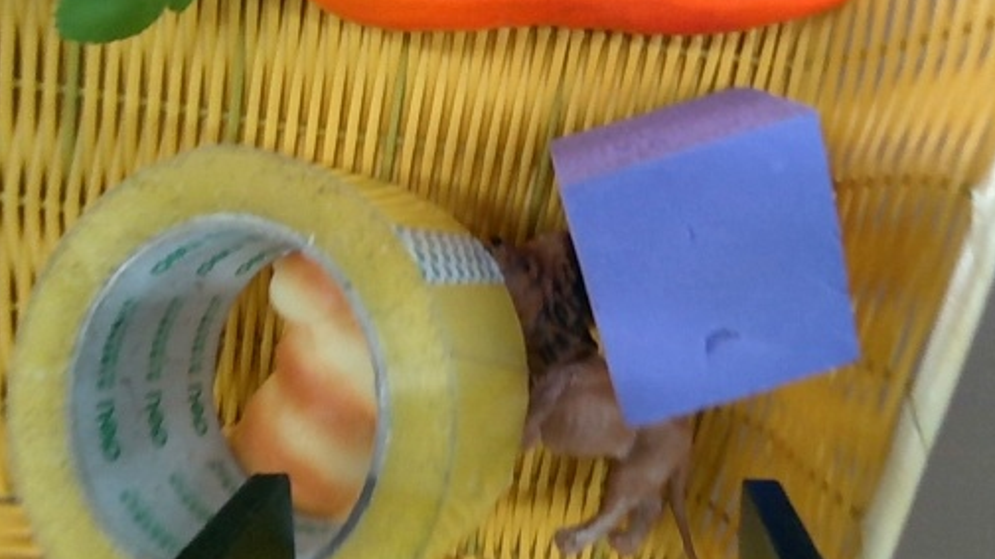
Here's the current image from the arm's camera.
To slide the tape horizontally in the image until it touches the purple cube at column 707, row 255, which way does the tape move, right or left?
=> right
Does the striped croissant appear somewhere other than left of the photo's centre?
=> no
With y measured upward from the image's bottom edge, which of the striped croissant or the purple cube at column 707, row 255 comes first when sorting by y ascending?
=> the striped croissant
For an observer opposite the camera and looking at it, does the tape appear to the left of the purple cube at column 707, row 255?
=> no
